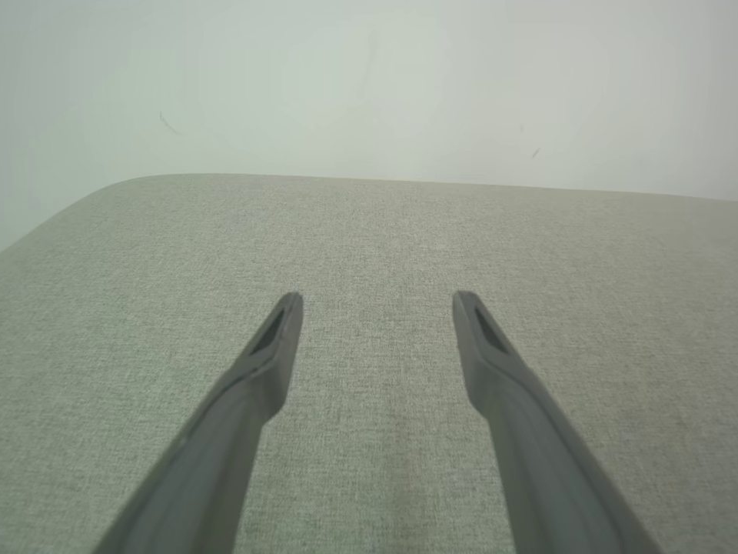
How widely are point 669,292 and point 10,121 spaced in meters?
0.89

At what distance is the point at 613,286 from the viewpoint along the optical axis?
269 millimetres

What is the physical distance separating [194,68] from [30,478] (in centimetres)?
56.9

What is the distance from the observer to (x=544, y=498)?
57mm

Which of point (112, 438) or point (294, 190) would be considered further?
point (294, 190)

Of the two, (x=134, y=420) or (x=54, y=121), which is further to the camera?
(x=54, y=121)

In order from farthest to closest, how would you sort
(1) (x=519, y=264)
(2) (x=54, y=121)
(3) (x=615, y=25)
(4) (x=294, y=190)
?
(2) (x=54, y=121)
(3) (x=615, y=25)
(4) (x=294, y=190)
(1) (x=519, y=264)

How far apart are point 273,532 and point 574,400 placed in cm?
16.1

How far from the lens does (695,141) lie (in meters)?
0.59

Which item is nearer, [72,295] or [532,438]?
[532,438]

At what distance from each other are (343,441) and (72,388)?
14.8cm

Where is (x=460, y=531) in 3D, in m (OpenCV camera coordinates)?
(0.038, 0.106, 0.147)

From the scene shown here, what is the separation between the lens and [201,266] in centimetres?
27.4

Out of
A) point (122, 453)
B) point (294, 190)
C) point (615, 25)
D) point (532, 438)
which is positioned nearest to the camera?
point (532, 438)

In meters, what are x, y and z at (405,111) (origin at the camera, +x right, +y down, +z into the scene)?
(0.058, -0.259, 0.587)

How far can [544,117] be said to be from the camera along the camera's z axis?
586mm

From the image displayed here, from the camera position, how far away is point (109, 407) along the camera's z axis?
0.599 ft

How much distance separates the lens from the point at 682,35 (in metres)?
0.51

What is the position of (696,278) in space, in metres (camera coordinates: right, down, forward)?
(0.261, 0.001, 0.283)

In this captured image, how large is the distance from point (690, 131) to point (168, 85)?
828mm

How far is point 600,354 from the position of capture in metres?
0.21

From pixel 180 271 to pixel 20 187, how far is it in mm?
612

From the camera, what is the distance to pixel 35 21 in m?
0.51
